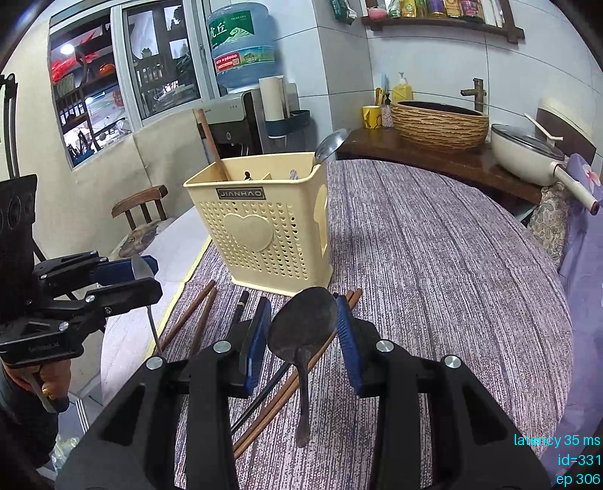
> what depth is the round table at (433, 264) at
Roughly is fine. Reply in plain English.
Relative to the camera, the round table at (433, 264) sits at a depth of 28 centimeters.
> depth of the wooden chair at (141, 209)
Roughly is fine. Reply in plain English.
Looking through the camera, the wooden chair at (141, 209) is about 76 centimeters away.
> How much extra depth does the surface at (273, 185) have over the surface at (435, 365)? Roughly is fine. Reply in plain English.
In this image, the surface at (273, 185) is behind the surface at (435, 365) by roughly 11 centimeters.
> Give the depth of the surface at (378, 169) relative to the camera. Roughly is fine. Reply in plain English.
Relative to the camera, the surface at (378, 169) sits at a depth of 53 centimeters.
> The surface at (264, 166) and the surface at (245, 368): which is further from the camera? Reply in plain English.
Checking the surface at (264, 166) against the surface at (245, 368), the farther from the camera turns out to be the surface at (264, 166).
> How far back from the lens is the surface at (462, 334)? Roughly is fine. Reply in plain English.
The surface at (462, 334) lies at roughly 19 centimeters from the camera.
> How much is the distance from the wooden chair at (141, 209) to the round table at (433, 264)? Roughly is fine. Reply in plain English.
The wooden chair at (141, 209) and the round table at (433, 264) are 97 centimeters apart.
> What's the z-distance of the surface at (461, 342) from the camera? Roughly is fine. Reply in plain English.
Measured from the camera, the surface at (461, 342) is 19 centimeters away.
